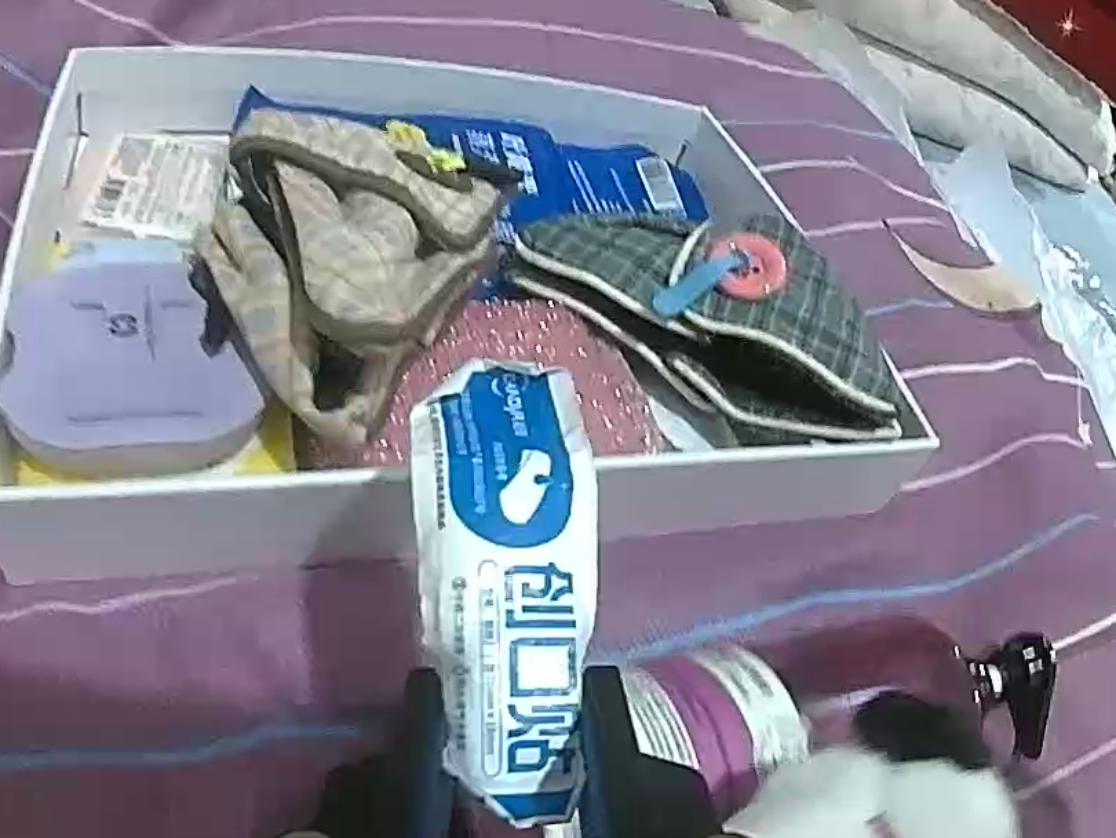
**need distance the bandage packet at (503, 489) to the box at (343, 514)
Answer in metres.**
About 0.076 metres, straight-line.

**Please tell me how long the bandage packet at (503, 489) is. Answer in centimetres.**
Around 6.9 centimetres, longest side.

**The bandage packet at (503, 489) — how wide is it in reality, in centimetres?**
Best guess: 2.5 centimetres.

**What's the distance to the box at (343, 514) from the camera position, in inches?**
Roughly 7.3 inches.

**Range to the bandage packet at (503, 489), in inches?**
The bandage packet at (503, 489) sits about 4.7 inches away.

